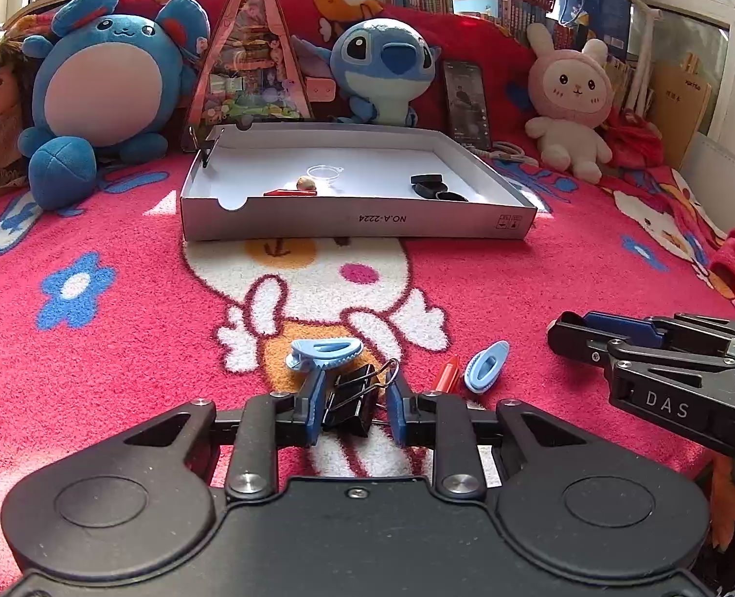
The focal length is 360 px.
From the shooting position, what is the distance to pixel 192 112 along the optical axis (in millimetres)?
373

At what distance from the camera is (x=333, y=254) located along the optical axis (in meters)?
0.257

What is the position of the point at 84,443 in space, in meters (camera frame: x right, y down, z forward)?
(-0.128, 0.067, 0.119)

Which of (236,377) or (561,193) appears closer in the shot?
(236,377)

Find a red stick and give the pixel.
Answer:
(290,193)

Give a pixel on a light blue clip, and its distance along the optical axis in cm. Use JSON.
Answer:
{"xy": [324, 352], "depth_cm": 16.5}

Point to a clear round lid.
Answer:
(324, 171)

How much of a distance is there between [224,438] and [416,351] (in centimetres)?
12.6

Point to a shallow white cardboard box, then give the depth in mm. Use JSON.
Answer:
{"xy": [355, 222], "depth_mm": 267}

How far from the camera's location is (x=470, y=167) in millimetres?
404

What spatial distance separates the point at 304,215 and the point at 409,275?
0.086 meters

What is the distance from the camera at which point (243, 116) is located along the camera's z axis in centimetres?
40.1

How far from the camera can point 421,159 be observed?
17.55 inches

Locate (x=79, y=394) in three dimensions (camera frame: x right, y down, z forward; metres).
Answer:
(-0.145, 0.049, 0.136)

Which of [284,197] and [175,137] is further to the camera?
[175,137]

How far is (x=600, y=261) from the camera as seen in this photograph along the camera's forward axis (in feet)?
1.041

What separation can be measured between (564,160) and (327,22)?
44.7 cm

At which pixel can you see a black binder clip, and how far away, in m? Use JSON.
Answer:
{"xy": [351, 397], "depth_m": 0.146}

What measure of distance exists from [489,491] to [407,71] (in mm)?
477

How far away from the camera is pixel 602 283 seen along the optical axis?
0.946ft

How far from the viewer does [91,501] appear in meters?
0.043

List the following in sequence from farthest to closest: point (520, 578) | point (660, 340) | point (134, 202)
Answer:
1. point (134, 202)
2. point (660, 340)
3. point (520, 578)
